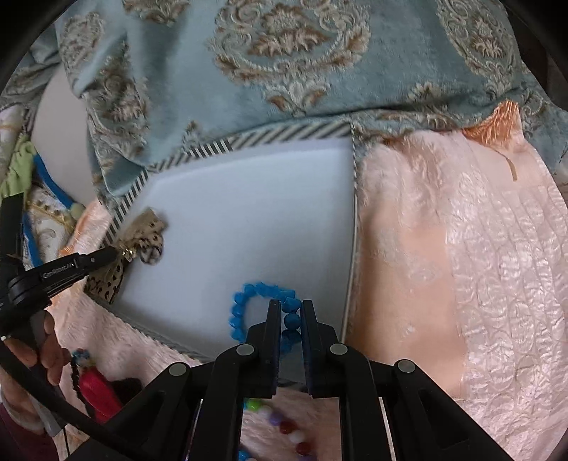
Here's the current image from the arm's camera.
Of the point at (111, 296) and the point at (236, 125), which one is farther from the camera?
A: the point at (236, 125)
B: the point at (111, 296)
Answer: A
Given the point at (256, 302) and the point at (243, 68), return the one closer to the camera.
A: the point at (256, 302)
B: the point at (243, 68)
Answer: A
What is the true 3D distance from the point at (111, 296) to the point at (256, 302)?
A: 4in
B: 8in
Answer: B
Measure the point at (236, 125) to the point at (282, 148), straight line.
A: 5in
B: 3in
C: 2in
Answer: B
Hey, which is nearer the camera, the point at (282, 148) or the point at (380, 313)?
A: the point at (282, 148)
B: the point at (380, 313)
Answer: B
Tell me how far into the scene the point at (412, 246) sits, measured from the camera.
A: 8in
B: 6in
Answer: B
